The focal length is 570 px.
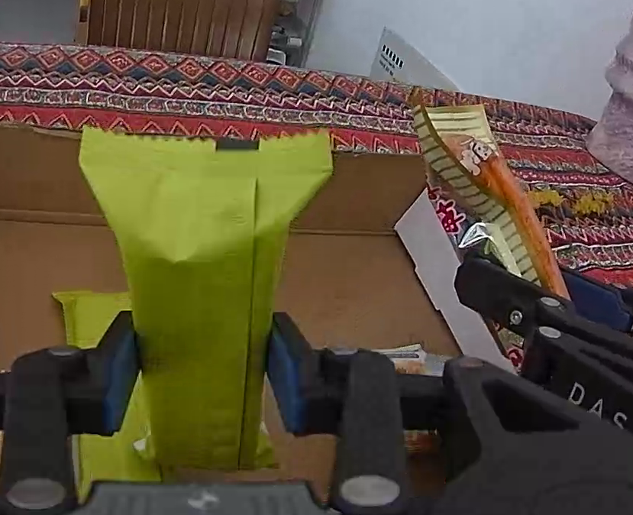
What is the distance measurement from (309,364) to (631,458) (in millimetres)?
64

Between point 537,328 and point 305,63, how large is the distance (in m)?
2.051

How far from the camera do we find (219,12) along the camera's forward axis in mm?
1052

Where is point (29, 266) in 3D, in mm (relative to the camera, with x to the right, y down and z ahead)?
(-156, 8, 286)

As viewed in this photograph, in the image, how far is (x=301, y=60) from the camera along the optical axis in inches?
81.72

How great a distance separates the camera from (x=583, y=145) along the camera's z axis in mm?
706

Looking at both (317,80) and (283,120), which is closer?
(283,120)

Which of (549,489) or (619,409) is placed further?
(619,409)

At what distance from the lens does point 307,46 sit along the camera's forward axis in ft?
6.644

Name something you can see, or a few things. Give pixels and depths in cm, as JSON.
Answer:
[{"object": "lime-green foil packet", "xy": [205, 243], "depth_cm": 11.0}]

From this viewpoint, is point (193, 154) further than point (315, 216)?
No

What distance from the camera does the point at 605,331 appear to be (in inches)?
6.15

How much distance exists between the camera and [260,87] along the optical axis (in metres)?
0.559

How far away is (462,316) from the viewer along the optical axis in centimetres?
34.2

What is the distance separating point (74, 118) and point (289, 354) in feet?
1.258

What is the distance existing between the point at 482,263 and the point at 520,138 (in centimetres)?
50.7

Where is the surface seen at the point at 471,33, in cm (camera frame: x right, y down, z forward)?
(36.6, -48.7, 118.7)

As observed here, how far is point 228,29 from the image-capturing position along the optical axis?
3.552 ft
